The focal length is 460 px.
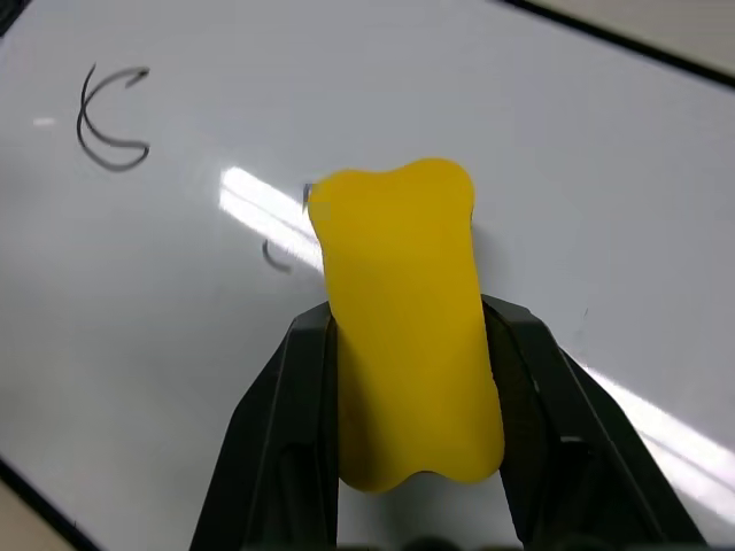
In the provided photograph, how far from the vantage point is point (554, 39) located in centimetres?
13.8

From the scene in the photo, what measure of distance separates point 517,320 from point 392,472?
3.5cm

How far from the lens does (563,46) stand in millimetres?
137

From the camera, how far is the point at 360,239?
93 millimetres

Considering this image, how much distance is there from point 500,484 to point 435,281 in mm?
45

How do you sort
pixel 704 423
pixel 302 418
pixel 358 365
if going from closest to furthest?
pixel 302 418 < pixel 358 365 < pixel 704 423

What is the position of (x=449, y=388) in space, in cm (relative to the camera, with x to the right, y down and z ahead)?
(1.5, 2.0, 8.1)

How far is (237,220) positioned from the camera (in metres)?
0.136

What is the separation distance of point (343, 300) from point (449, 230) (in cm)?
2.6

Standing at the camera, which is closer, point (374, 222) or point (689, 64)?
point (374, 222)

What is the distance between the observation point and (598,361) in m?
0.115

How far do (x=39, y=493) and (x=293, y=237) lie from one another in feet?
0.331

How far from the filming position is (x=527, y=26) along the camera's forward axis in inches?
5.52

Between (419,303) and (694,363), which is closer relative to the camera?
(419,303)

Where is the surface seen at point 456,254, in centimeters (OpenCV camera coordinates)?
(1.9, -0.4, 9.0)

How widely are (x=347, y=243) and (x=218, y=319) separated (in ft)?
0.184

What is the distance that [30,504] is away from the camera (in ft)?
0.408

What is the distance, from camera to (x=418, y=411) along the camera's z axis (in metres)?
0.081

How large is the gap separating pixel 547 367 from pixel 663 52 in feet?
0.392

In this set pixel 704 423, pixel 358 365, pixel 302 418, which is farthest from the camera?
pixel 704 423

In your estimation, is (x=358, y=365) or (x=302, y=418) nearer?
(x=302, y=418)

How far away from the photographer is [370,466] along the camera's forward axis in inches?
3.19

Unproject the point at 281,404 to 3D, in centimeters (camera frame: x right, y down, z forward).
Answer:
(-1.2, 1.9, 6.5)
